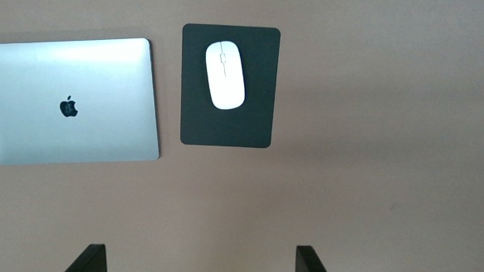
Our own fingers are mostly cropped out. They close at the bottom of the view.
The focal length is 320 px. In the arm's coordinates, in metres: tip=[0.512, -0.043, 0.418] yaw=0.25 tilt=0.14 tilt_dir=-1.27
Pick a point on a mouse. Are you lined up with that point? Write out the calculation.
Mouse: pixel (222, 55)
Where the gripper would land: (213, 120)
Error right in the image ≈ 0.018 m
Error up in the image ≈ 0.112 m
Image right, in the arm's axes = (cos(yaw), sin(yaw)) = (cos(0.25), sin(0.25)) = (0.969, 0.247)
Image up, in the arm's axes = (-sin(yaw), cos(yaw)) = (-0.247, 0.969)
Move = error right · image right + error up · image up = 0.018 · (0.969, 0.247) + 0.112 · (-0.247, 0.969) = (-0.010, 0.113) m
New position = tip + move = (0.512, -0.043) + (-0.010, 0.113) = (0.502, 0.070) m
Length of the move = √((-0.010)² + 0.113²) = 0.113 m
Lined up (within 0.02 m)? 0.113 ≥ 0.02, so no
